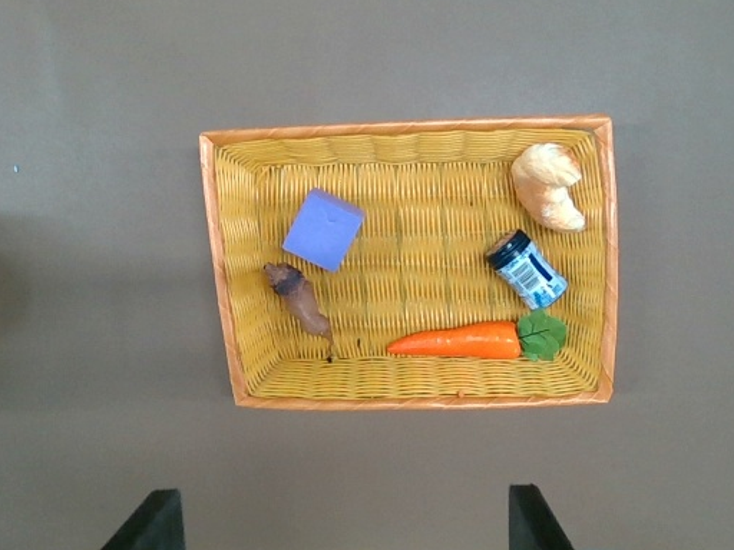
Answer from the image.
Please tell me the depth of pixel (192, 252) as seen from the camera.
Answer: Roughly 62.9 cm
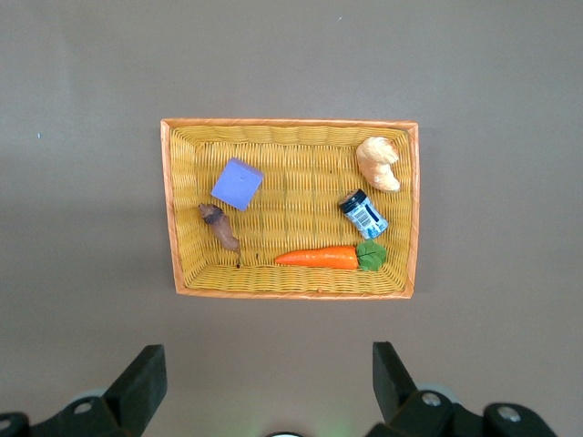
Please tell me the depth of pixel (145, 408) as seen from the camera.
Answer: Roughly 12.8 cm
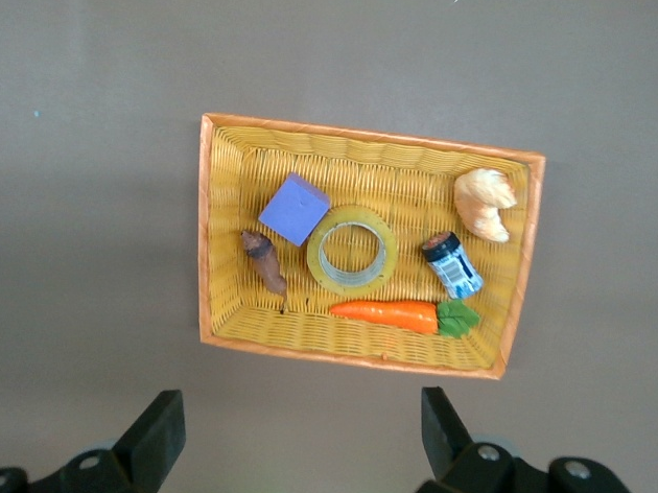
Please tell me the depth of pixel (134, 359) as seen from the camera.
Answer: Roughly 59.0 cm
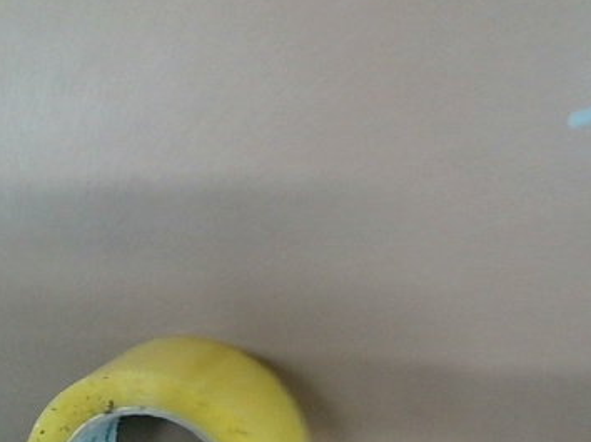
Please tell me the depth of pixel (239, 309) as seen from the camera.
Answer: Roughly 28.1 cm
